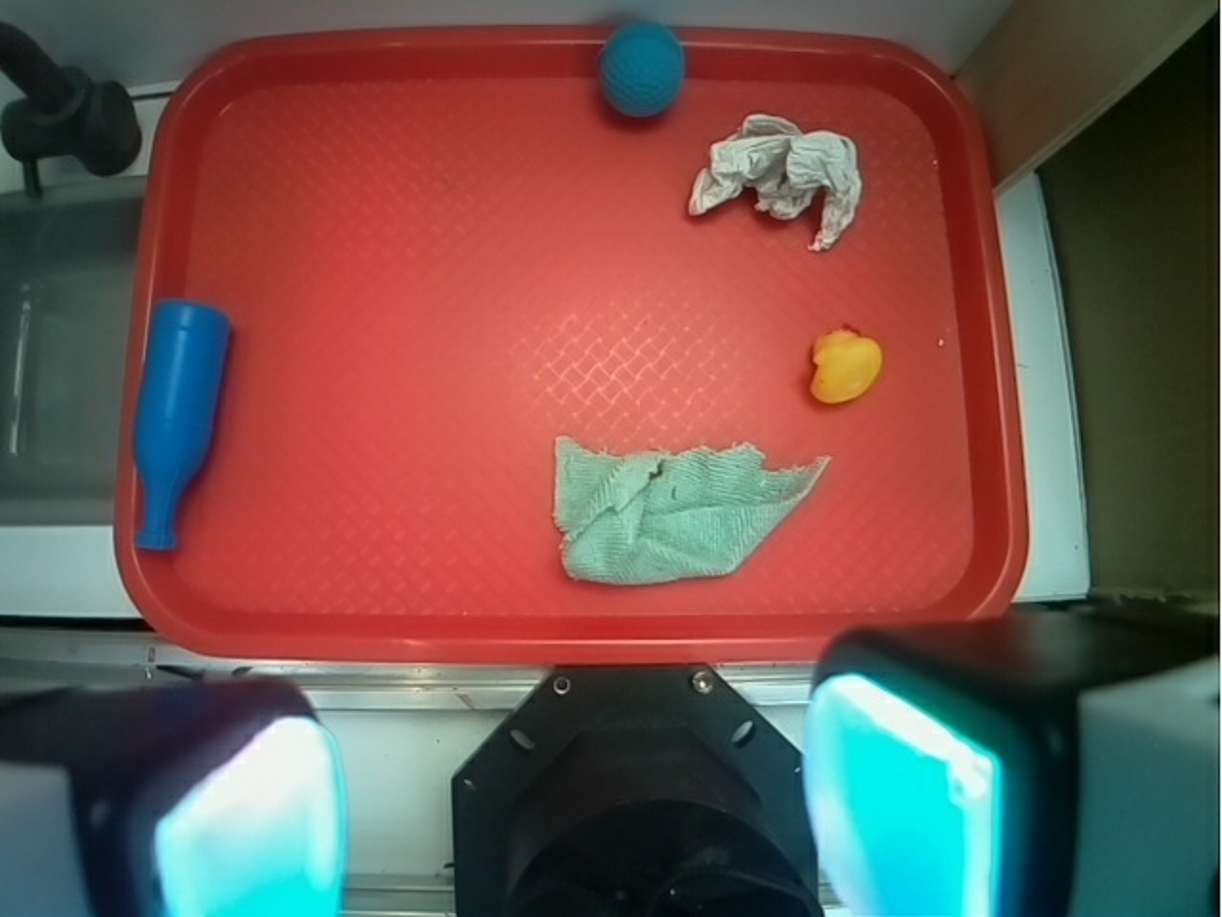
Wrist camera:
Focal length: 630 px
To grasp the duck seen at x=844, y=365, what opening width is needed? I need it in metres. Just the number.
0.032
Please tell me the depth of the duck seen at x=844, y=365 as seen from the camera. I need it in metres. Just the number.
0.271
